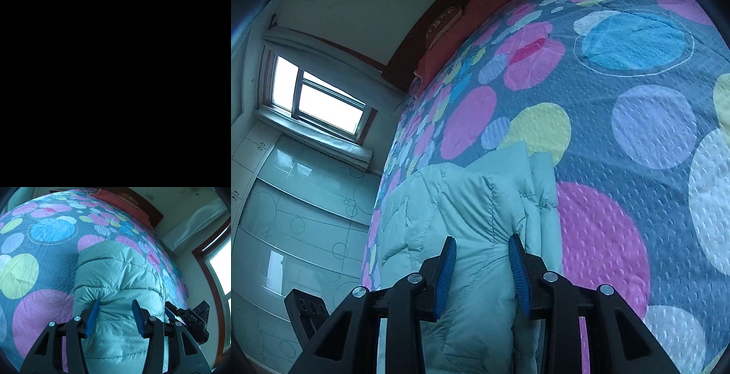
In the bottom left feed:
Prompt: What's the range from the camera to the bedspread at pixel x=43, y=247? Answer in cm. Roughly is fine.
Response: roughly 15 cm

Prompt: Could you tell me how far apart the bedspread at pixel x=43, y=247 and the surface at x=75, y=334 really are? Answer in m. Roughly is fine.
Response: roughly 0.20 m

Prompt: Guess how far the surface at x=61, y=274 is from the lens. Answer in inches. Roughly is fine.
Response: roughly 6 in

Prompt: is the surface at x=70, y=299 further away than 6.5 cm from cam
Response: yep

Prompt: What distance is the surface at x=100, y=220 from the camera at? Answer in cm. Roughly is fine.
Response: roughly 37 cm

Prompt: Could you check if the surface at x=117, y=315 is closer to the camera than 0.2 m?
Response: yep

